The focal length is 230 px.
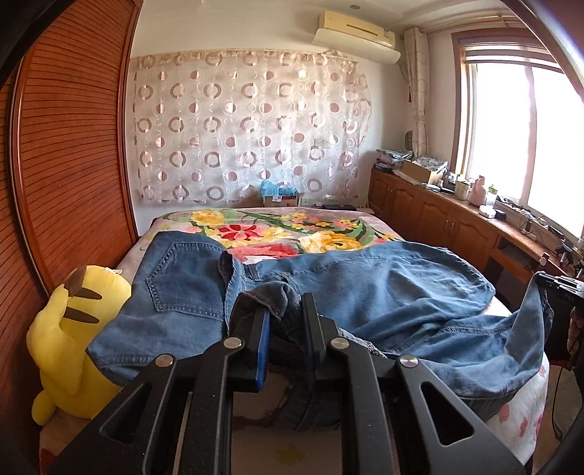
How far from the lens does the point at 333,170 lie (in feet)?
6.254

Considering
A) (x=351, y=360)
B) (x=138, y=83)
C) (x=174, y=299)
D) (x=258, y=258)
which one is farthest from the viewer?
(x=138, y=83)

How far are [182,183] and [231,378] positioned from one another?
1933 millimetres

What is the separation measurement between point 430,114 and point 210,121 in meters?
1.901

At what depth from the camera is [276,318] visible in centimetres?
10.6

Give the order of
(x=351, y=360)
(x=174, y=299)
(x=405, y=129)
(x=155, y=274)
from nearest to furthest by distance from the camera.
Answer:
(x=351, y=360)
(x=174, y=299)
(x=155, y=274)
(x=405, y=129)

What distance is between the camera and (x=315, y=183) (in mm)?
1938

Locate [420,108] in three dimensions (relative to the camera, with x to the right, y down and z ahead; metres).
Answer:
(1.173, -1.215, 1.458)

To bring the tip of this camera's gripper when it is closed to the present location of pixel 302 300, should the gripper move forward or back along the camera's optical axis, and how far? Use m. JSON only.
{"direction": "back", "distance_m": 0.024}

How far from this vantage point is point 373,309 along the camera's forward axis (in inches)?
10.73

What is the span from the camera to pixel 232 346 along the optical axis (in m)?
0.071

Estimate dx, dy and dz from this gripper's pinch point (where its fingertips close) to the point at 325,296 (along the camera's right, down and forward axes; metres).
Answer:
(0.052, 0.032, 0.166)

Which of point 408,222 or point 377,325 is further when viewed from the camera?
point 408,222

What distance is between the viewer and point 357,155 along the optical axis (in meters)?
1.866

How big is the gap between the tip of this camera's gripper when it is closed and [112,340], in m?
0.173

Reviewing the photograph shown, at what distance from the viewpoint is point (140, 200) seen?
1.671 meters

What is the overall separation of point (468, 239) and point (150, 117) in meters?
2.426

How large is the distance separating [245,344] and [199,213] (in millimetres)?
1242

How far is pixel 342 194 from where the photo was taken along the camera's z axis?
202.5cm

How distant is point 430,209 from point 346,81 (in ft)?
4.230

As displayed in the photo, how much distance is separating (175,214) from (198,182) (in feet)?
2.235

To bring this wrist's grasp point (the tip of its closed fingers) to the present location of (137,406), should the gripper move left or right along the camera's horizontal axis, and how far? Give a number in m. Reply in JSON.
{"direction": "left", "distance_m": 0.043}

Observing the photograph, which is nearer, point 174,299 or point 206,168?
point 174,299

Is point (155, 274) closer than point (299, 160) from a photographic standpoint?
Yes

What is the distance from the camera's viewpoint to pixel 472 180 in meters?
1.215

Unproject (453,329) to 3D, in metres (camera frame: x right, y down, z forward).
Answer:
(0.224, 0.110, 0.229)

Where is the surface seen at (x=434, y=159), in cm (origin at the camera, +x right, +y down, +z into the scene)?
(124.5, -72.9, 150.5)
